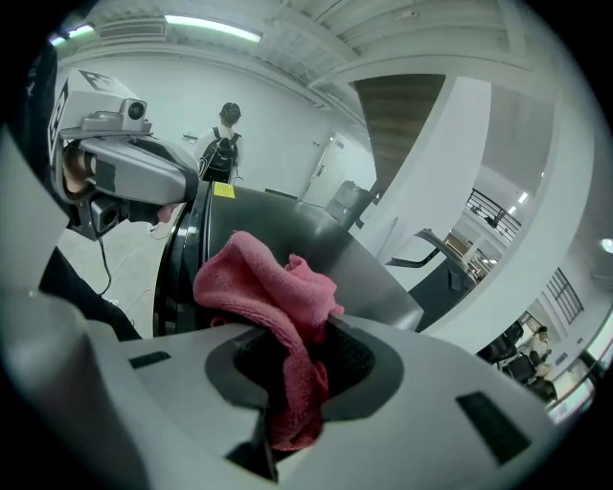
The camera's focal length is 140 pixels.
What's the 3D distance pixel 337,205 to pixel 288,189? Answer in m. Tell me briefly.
Pixel 288,189 lies at a distance from pixel 337,205 of about 1.67m.
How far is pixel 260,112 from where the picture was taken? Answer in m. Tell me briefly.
Pixel 260,112 sits 2.25m from the camera.
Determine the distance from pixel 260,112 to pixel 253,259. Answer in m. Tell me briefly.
Pixel 253,259 lies at a distance from pixel 260,112 of about 3.50m.
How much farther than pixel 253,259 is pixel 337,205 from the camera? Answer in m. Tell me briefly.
Relative to pixel 253,259, pixel 337,205 is further back by 2.46m.
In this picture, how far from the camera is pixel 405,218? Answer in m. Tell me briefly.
The camera sees pixel 405,218 at a depth of 1.27m.
